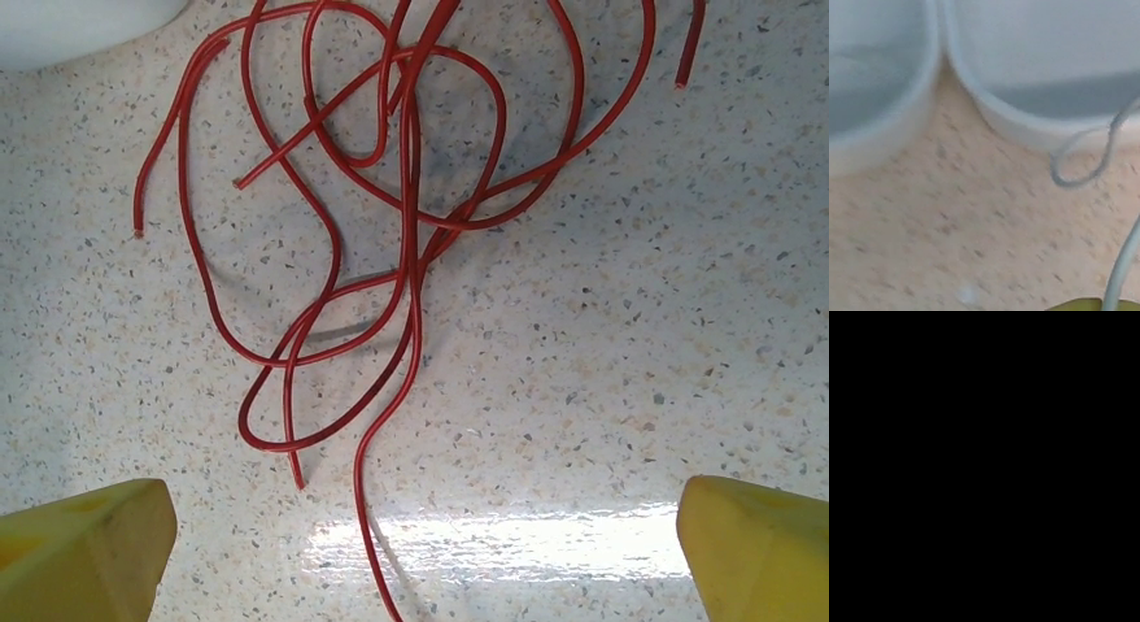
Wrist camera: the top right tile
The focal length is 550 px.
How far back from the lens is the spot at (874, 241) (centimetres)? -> about 27.4 cm
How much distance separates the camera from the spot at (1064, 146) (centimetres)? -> about 26.4 cm
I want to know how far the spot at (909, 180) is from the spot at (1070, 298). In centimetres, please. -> about 9.7 cm
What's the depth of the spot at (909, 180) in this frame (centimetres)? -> about 28.3 cm
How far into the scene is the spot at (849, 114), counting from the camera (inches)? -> about 11.5 in
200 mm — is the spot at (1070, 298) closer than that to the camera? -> nope
